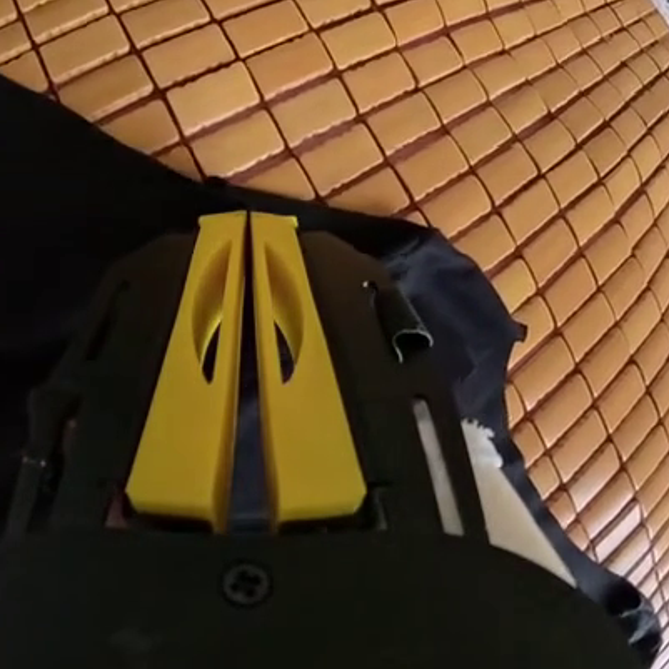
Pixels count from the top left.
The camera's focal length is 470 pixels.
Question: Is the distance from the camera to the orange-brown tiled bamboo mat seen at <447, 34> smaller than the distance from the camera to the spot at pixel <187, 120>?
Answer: No

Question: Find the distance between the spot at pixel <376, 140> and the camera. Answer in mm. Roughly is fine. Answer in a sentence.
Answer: From the look of it, the spot at pixel <376, 140> is 168 mm from the camera.

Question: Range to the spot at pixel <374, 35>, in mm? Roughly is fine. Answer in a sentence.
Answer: Relative to the camera, the spot at pixel <374, 35> sits at a depth of 165 mm.

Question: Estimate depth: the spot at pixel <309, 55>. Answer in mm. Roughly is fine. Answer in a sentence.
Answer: From where the picture was taken, the spot at pixel <309, 55> is about 155 mm away.

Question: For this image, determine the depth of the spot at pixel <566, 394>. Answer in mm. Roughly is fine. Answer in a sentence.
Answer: The photo places the spot at pixel <566, 394> at a depth of 197 mm.

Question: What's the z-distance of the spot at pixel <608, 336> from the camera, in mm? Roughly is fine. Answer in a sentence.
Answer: The camera sees the spot at pixel <608, 336> at a depth of 207 mm.

